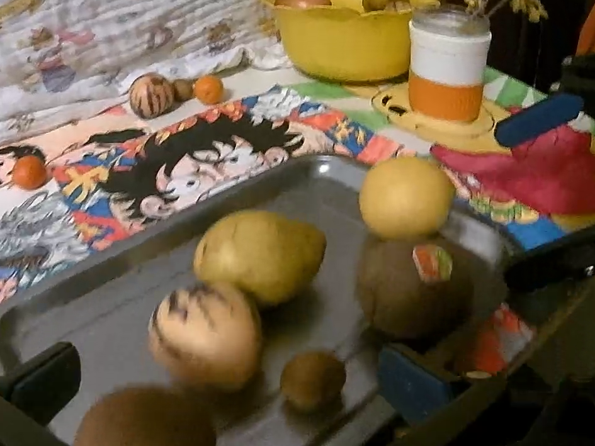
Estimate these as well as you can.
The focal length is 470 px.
Suppose two copies of the metal tray at [112, 295] slid sideways at the same speed in opposite directions. Which way, right or left, is the one that exits the photo last going? Return JSON.
Answer: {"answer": "right"}
When the metal tray at [112, 295] is dragged toward the photo's centre, which side of it leads, left or right? Return JSON.
Answer: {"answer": "right"}
